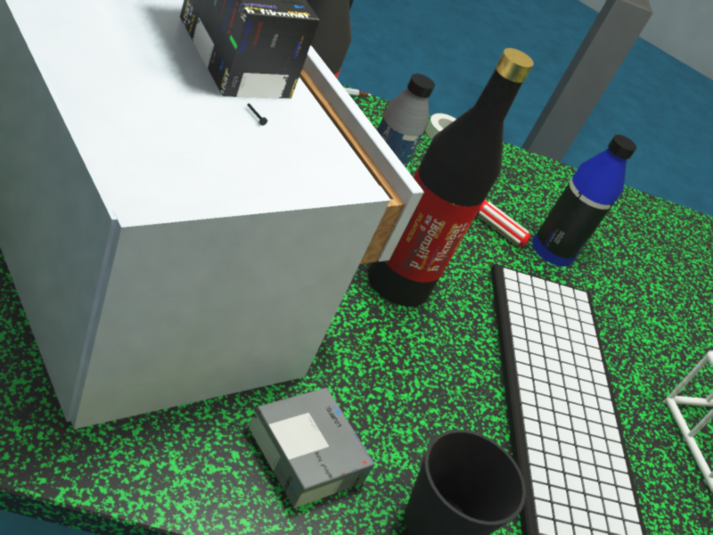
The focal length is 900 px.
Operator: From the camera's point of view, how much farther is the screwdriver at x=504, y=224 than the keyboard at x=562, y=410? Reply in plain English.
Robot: 8.2 inches, approximately.
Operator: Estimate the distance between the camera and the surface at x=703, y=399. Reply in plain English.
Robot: Around 41.0 inches.
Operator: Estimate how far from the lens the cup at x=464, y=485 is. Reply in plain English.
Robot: Somewhere near 31.8 inches.
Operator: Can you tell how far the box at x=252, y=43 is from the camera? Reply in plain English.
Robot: Roughly 28.3 inches from the viewpoint.
